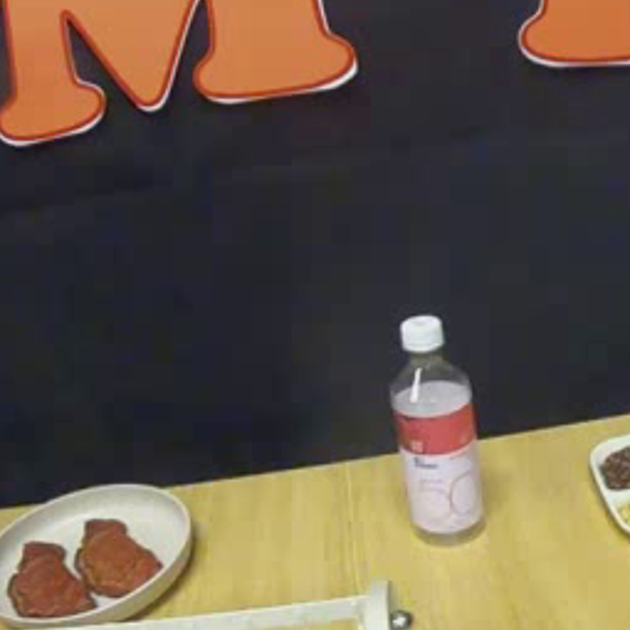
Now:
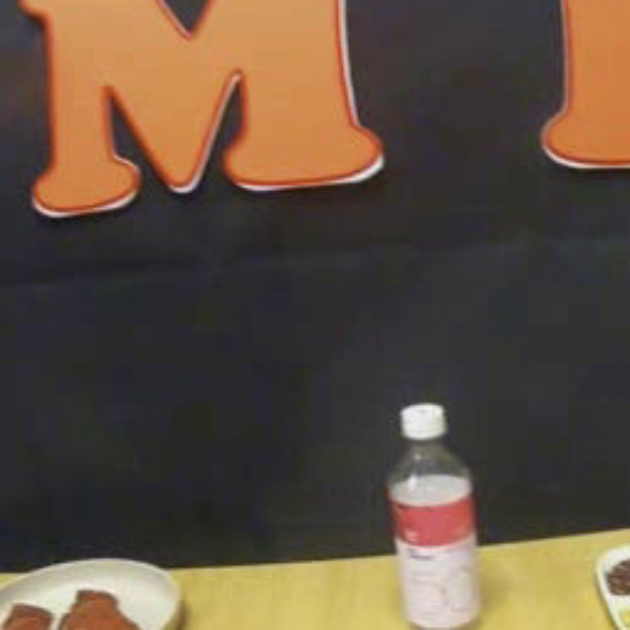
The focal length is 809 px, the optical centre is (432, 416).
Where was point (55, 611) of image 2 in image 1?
[67, 545]
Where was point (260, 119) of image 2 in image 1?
[227, 33]
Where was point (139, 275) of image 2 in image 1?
[110, 197]
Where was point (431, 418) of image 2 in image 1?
[428, 331]
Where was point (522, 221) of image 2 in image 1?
[499, 120]
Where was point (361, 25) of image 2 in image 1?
out of view
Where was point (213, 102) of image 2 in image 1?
[178, 19]
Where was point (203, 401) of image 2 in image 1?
[189, 318]
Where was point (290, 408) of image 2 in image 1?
[276, 320]
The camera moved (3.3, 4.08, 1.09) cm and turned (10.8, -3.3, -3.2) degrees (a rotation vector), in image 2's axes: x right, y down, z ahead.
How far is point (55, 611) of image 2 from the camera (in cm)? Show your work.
Match in image 1: (67, 545)
Lens distortion: too large to triangulate
Depth ~ 61.9 cm
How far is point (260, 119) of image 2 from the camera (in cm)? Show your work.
Match in image 1: (227, 33)
Lens distortion: too large to triangulate
Depth ~ 69.3 cm
